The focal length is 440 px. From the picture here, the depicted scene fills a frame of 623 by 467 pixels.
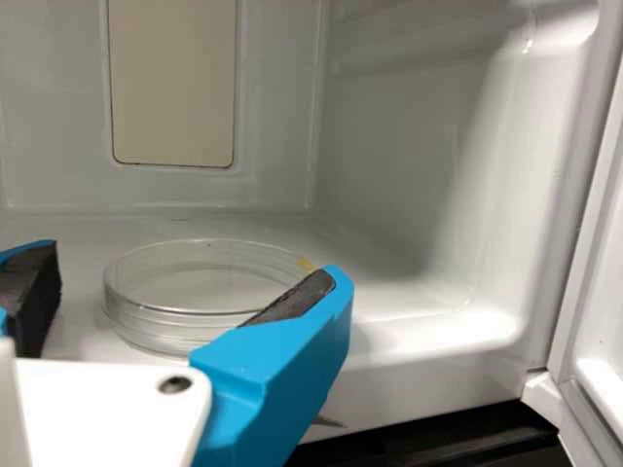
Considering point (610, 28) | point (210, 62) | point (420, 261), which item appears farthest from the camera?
point (210, 62)

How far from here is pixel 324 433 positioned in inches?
6.61

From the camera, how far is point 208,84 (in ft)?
1.187

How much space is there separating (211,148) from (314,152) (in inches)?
3.62

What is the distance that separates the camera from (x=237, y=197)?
394mm

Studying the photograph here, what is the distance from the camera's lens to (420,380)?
0.173m

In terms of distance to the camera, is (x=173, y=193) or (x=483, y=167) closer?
(x=483, y=167)

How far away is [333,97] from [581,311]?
26.3cm

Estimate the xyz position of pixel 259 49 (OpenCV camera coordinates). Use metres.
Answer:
(-0.043, -0.152, 0.365)

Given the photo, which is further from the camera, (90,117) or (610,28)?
(90,117)

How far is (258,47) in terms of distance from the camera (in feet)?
1.196

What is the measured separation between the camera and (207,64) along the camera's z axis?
35.7 centimetres

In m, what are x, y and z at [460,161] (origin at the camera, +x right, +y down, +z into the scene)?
(0.077, -0.036, 0.226)

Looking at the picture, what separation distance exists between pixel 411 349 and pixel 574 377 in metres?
0.066

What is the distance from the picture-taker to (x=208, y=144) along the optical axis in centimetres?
37.6

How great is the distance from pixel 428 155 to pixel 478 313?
0.316ft

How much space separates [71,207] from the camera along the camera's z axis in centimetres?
35.3
